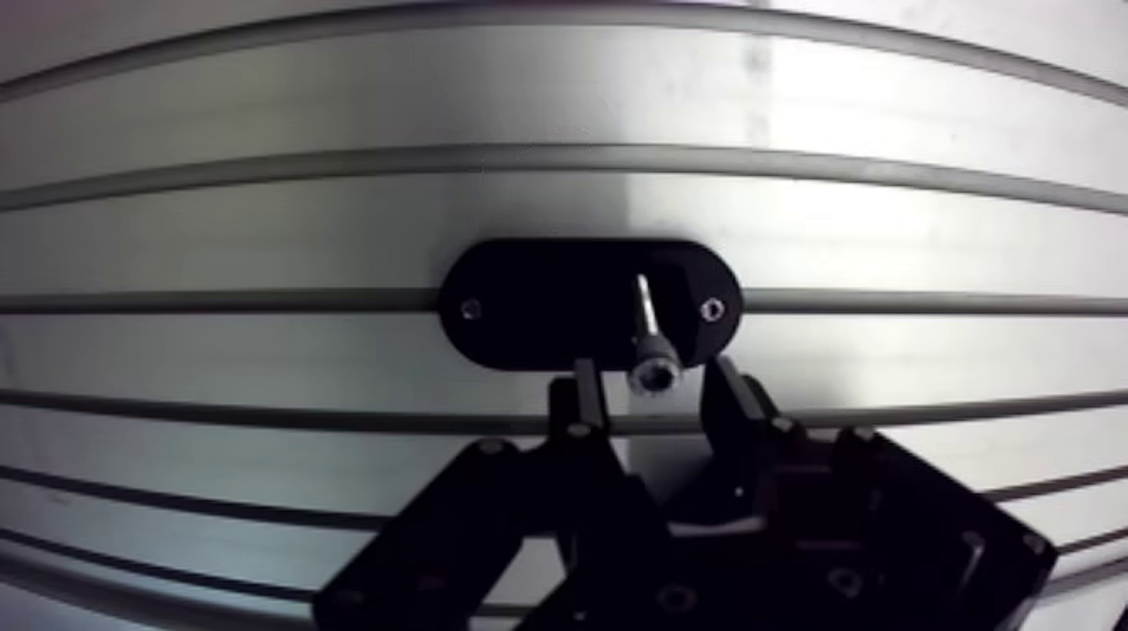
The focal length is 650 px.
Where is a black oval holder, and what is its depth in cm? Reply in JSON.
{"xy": [537, 306], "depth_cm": 21.7}
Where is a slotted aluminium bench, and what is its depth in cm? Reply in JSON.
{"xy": [252, 219], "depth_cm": 21.9}
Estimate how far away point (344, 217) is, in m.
0.219
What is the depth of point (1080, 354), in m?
0.228
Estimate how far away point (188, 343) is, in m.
0.236
